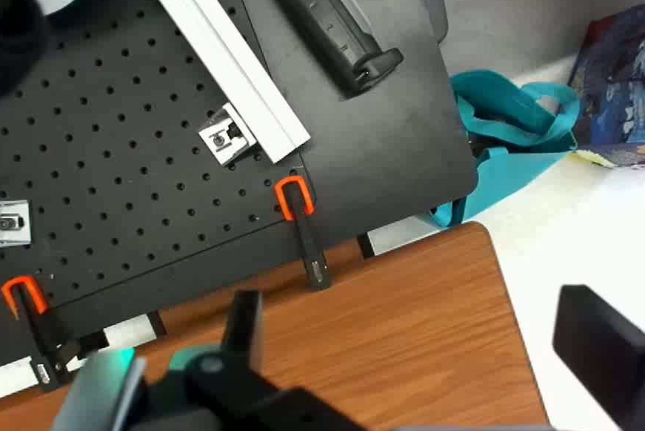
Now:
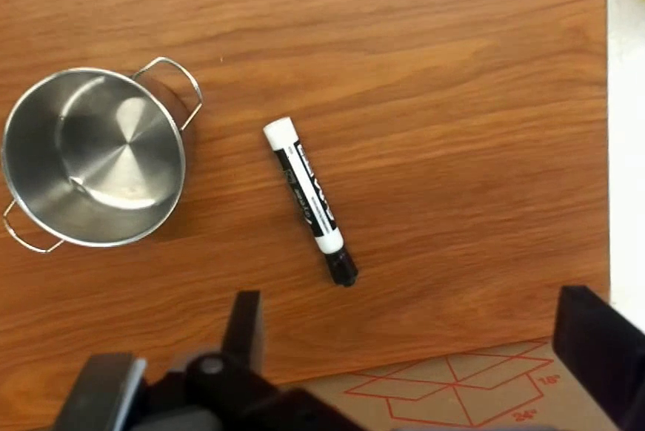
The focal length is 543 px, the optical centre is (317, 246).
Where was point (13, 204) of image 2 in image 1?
out of view
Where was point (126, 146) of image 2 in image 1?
out of view
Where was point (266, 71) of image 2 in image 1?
hidden
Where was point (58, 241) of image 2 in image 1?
out of view
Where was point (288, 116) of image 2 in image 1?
out of view
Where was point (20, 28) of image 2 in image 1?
hidden
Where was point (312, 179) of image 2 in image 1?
out of view
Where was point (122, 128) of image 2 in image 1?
out of view
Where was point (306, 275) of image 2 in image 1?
out of view
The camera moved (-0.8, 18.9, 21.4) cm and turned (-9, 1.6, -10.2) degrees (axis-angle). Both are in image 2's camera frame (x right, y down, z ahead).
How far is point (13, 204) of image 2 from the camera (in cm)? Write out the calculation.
Match in image 1: out of view, so can't triangulate
Depth by eye ≈ 36.4 cm
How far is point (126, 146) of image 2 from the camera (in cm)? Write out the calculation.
Match in image 1: out of view, so can't triangulate
Depth by eye ≈ 35.2 cm
